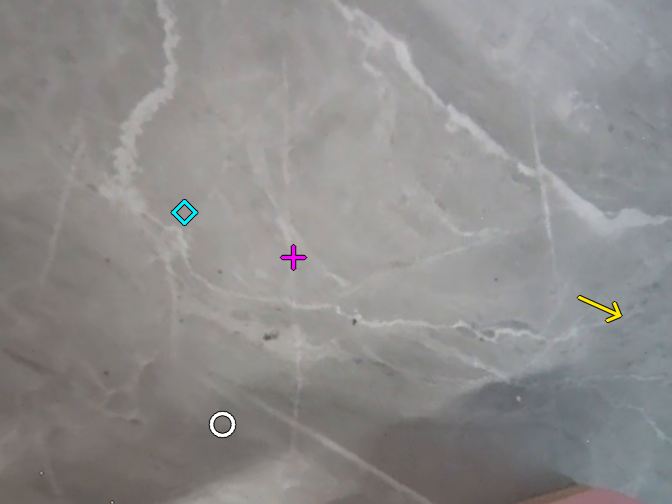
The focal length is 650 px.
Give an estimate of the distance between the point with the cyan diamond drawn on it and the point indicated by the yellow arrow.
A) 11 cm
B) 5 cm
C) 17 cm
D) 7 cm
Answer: A) 11 cm
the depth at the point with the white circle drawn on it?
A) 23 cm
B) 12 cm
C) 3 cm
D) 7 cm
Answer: B) 12 cm
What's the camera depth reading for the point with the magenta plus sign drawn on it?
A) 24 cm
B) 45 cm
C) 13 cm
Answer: C) 13 cm
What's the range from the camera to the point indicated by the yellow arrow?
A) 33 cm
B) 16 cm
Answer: B) 16 cm
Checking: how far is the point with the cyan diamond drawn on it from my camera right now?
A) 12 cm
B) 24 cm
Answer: A) 12 cm
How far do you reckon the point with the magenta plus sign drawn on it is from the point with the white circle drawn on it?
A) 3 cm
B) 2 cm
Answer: A) 3 cm
